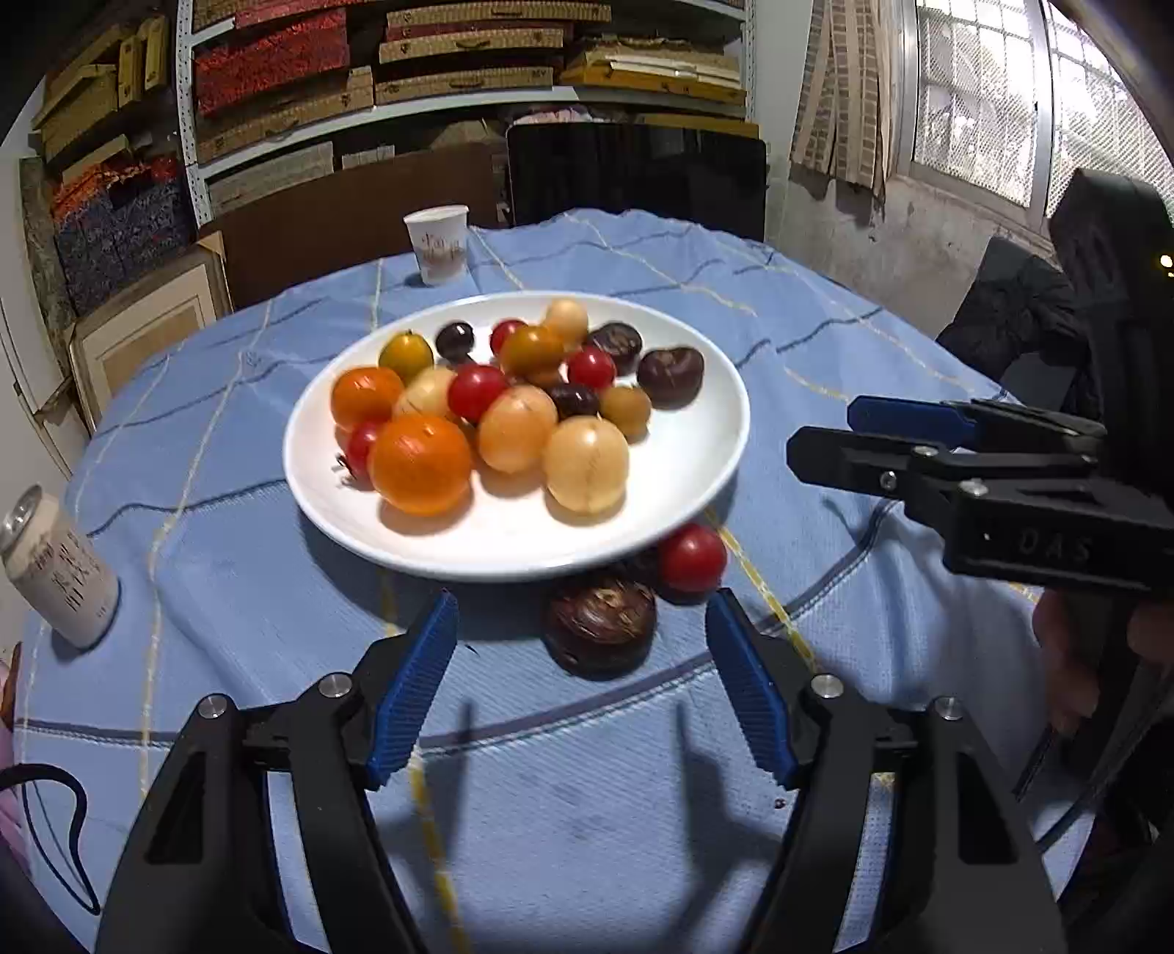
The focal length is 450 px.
Q: Estimate where the white paper cup is relative to the camera in 3D, returning x, y, z in centimetres with axes x right, y up, z backward.
A: (-15.1, 26.5, -40.9)
